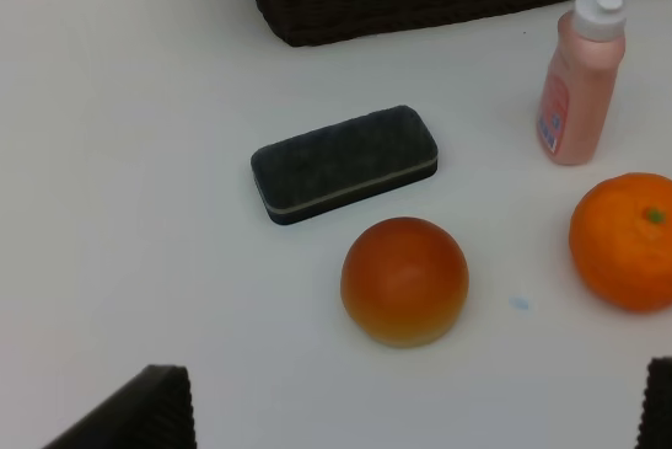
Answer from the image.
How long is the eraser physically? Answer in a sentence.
It comes to about 4.1 inches.
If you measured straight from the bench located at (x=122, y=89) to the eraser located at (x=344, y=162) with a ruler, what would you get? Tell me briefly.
Looks like 6.5 inches.
